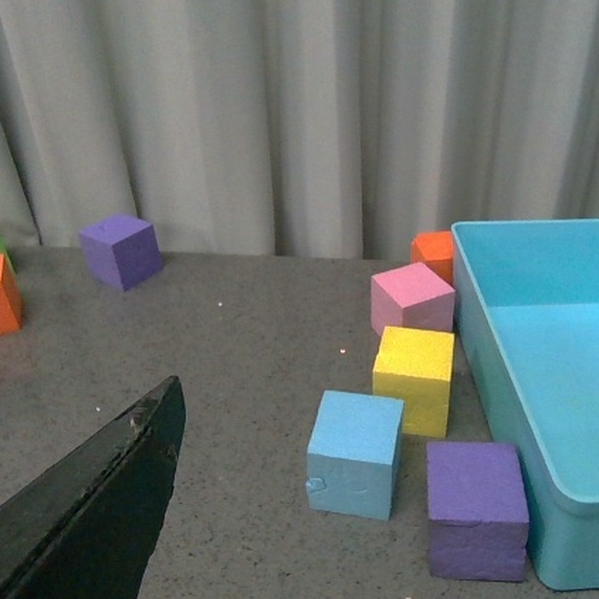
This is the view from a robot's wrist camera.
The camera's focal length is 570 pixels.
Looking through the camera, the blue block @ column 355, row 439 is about 38.4 centimeters away.
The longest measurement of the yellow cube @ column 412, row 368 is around 8.3 centimeters.
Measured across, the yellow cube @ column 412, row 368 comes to 5.9 centimeters.
